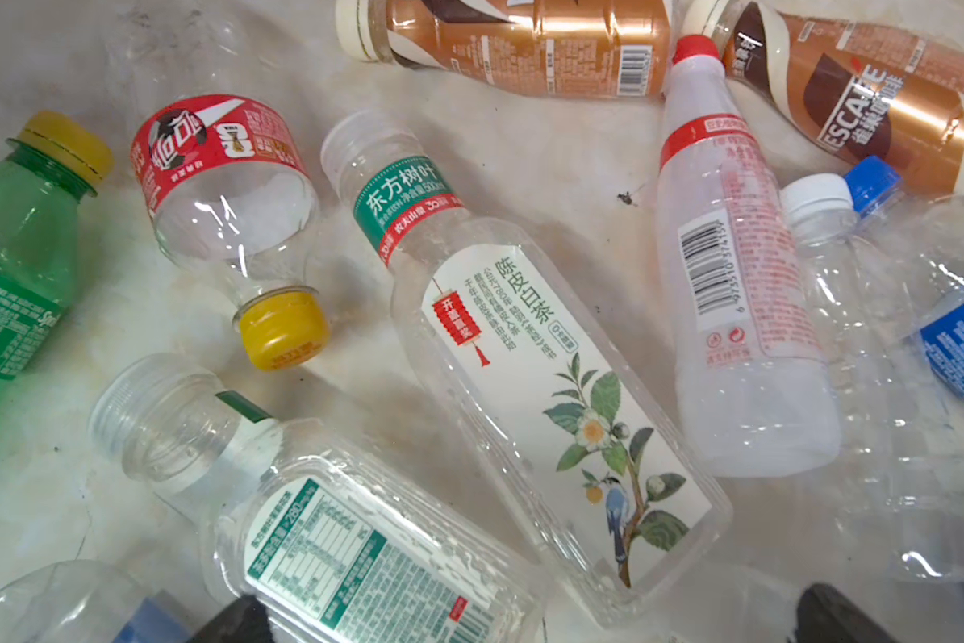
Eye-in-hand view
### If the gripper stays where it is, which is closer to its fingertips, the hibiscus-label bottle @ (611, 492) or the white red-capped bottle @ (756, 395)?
The hibiscus-label bottle.

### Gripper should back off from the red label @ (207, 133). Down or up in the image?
Down.

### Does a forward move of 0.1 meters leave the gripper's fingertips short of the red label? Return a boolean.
True

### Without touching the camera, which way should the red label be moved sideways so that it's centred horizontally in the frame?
Right.

